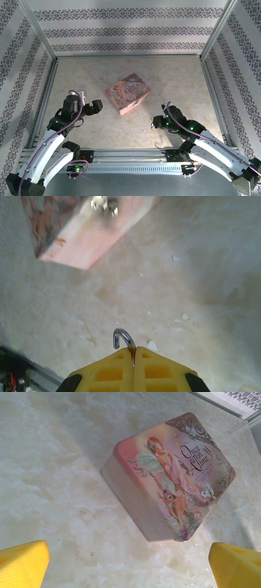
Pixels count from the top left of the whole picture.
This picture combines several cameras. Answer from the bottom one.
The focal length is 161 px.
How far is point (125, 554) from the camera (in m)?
0.273
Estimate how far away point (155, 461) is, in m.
0.256
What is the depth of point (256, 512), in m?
0.510
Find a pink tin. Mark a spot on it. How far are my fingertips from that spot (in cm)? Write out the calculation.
Where the fingertips would meet: pixel (129, 550), depth ~ 9.4 cm
Pink tin: pixel (163, 485), depth ~ 24.7 cm
Ahead = object depth - fingertip depth = 24.7 - 9.4 = 15.3 cm
Right of the fingertips ~ 5.4 cm
Down from the fingertips ~ -4.3 cm
Distance = sqrt(ahead**2 + right**2 + down**2) = sqrt(15.3**2 + 5.4**2 + (-4.3)**2) = 16.8 cm
